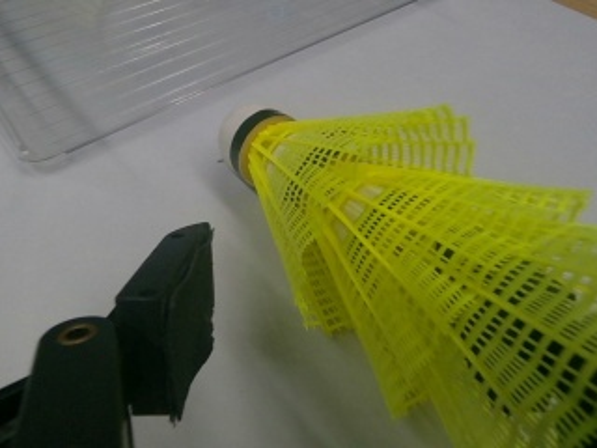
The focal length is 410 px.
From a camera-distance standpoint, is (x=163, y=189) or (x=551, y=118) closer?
(x=163, y=189)

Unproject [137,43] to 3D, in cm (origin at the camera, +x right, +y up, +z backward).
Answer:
(-8.0, 9.0, -20.0)

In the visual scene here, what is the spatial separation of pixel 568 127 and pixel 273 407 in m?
0.176

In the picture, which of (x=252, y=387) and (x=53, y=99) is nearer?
(x=252, y=387)

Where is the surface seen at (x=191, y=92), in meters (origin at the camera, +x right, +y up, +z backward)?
(-0.048, 0.059, -0.180)

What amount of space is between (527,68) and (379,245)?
0.188 m

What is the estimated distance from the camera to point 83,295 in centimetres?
12.2

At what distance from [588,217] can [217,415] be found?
14.9 cm

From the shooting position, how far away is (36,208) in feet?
0.457

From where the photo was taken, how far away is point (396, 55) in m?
0.209

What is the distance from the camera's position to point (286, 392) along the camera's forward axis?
0.110 m

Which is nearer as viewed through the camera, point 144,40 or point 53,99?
point 53,99

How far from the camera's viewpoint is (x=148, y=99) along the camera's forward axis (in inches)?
6.90

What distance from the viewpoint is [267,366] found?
4.48 inches

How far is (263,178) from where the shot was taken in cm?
10.4

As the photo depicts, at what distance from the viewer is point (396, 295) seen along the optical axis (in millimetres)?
73

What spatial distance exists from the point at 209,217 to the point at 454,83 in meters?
0.138
